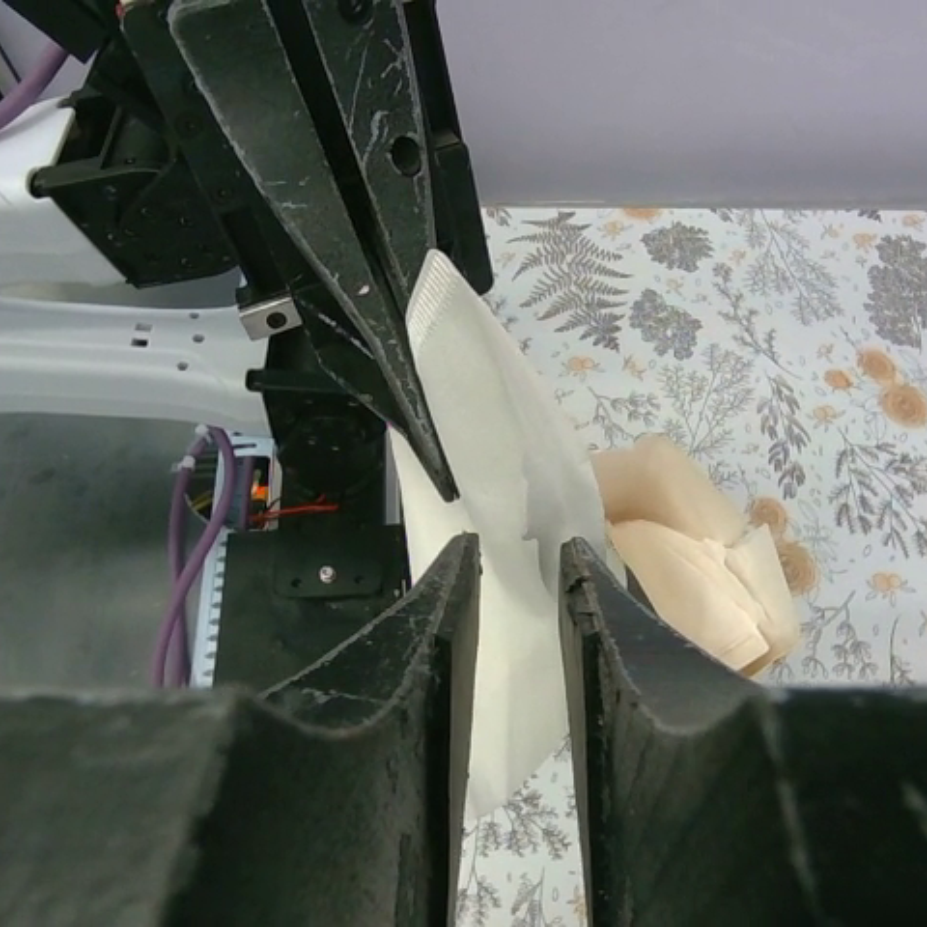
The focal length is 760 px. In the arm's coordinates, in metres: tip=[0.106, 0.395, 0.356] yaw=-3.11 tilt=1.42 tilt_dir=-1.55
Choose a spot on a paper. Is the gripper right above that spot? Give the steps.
Paper: at (528, 493)
Going straight down, the gripper lands at: (483, 792)
Offset right in the picture: about 0.004 m
Offset up in the picture: about 0.020 m
Picture right, in the arm's axes = (cos(yaw), sin(yaw)) = (cos(-3.11), sin(-3.11)) = (-1.000, -0.032)
Picture up, in the arm's axes = (-sin(yaw), cos(yaw)) = (0.032, -1.000)
Move = offset right * picture right + offset up * picture up = 0.004 * (-1.000, -0.032) + 0.020 * (0.032, -1.000) = (-0.003, -0.020) m
Goal = tip + move = (0.106, 0.395) + (-0.003, -0.020) = (0.103, 0.375) m
Distance to move = sqrt((-0.003)^2 + (-0.020)^2) = 0.02022 m
Lined up (within 0.02 m)? 0.02022 >= 0.02, so no
